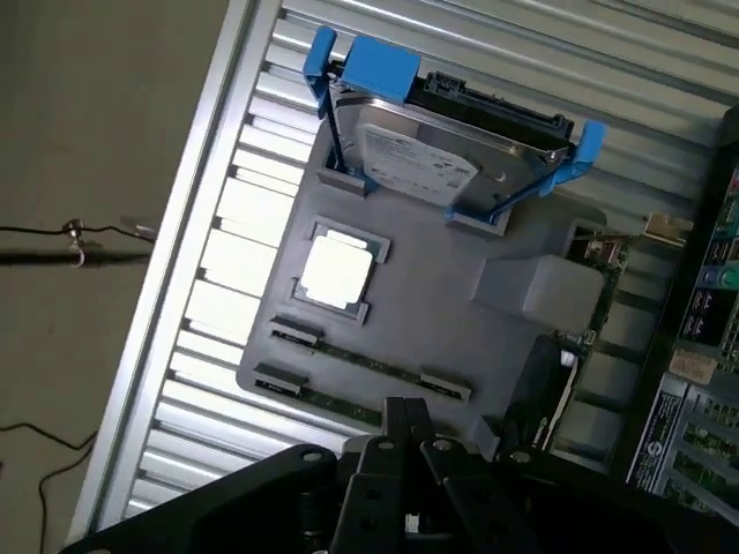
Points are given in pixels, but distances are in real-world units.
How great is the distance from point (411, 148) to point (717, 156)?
0.796ft

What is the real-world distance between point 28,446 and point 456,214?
140.6cm

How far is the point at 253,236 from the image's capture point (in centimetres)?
33.8

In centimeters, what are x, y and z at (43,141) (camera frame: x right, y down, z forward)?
(-86.0, -37.3, 118.7)

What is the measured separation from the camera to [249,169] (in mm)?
335

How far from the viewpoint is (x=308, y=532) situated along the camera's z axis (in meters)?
0.10

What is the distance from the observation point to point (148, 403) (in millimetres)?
341

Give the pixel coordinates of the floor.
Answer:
(69,238)

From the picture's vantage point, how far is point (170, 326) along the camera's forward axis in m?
0.34

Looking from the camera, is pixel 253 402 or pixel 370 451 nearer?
pixel 370 451

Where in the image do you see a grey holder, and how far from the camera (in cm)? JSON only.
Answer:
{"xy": [445, 335], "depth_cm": 32.7}

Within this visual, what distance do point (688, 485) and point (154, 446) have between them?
37.4 centimetres

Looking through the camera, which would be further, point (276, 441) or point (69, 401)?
point (69, 401)

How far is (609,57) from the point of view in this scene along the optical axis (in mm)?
327

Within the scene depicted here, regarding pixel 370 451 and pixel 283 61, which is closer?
pixel 370 451

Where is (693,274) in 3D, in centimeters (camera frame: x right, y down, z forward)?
(22.7, -0.6, 31.5)

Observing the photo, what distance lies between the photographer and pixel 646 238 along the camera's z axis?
21.0 centimetres

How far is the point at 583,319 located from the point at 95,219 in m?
1.30

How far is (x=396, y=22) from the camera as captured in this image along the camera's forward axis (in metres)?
0.33
